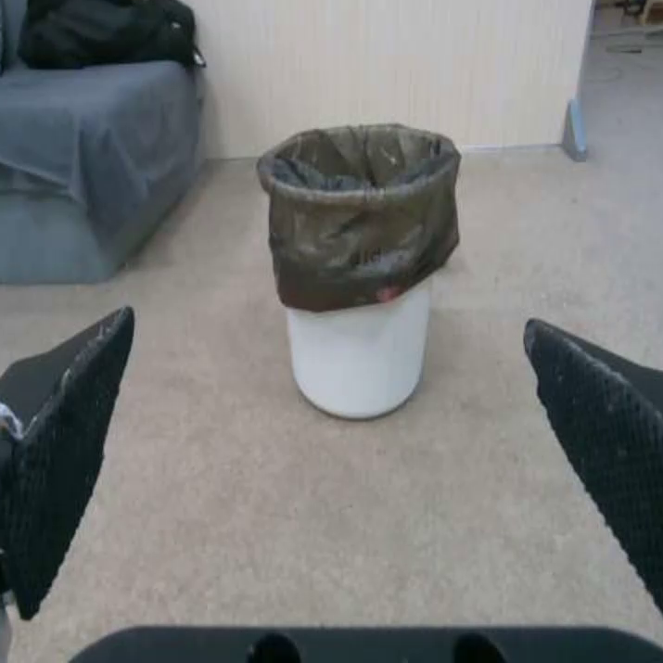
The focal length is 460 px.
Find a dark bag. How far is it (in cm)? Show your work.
Position in the image: (69, 31)
Edges: (21, 31), (195, 31)
Size in the image = 195 - 21 = 174 px
Real size: about 52.8 cm
Distance = focal length * real size / size in the image = 460 * 52.8 / 174 = 139.6 cm
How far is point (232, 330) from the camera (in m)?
0.814
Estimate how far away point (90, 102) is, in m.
0.887
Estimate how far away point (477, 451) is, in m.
0.551
